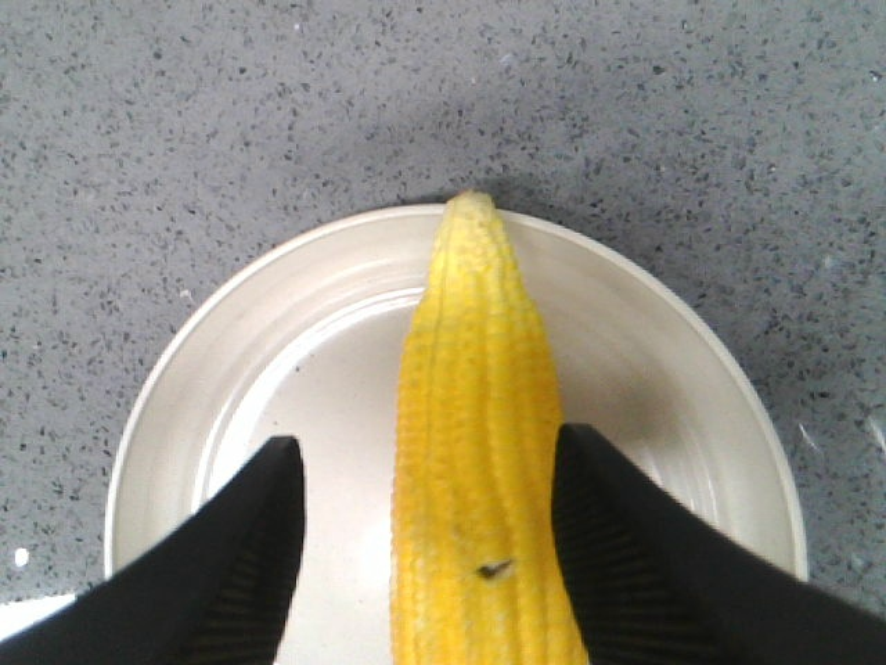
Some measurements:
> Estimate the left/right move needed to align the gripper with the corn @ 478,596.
right 0.5 in
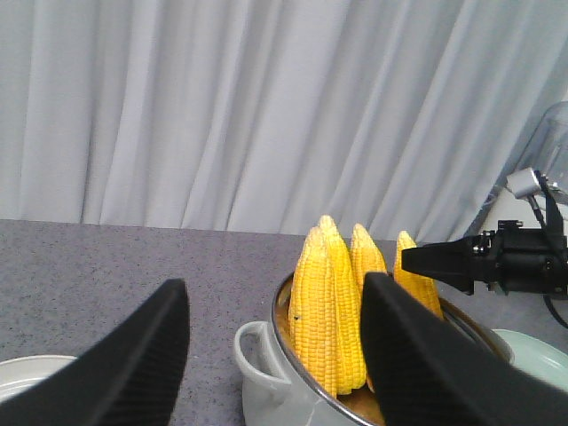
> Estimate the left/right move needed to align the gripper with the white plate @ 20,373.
left 9.3 in
